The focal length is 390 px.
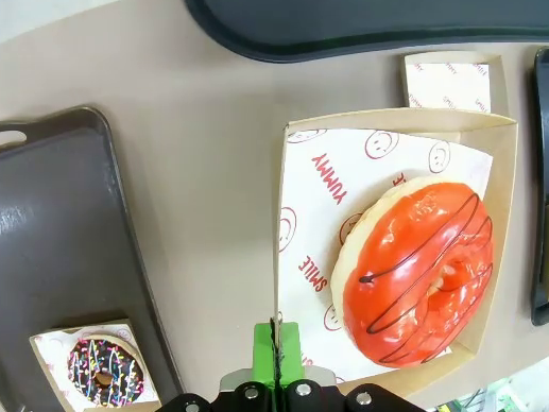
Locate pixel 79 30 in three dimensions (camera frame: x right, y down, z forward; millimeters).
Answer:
(-198, -183, 331)

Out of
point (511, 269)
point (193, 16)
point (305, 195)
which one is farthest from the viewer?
point (511, 269)

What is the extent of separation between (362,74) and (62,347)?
1.456ft

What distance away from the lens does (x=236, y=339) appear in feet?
1.394

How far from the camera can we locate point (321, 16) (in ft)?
1.172

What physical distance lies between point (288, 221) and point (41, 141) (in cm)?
33.1

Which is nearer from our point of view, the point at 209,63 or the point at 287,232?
the point at 287,232

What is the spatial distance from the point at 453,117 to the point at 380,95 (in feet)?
0.778

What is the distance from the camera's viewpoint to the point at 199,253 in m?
0.397

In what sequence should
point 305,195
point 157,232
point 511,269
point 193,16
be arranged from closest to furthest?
1. point 305,195
2. point 193,16
3. point 157,232
4. point 511,269

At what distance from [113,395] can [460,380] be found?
1.576ft

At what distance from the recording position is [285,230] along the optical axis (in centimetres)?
14.2

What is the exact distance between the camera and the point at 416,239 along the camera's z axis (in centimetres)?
14.6

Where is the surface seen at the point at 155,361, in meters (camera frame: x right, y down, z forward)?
(-0.142, 0.184, 0.417)

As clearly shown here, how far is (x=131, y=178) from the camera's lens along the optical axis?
14.62 inches

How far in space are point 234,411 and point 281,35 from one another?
1.143 feet

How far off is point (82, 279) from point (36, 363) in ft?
0.511

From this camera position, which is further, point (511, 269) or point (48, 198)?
point (511, 269)

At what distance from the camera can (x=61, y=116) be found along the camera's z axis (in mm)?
328

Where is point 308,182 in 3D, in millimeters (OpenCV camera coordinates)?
(12, -9, 140)

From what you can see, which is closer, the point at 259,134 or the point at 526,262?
the point at 259,134

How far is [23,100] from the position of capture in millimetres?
337

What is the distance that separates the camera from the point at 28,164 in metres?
0.351
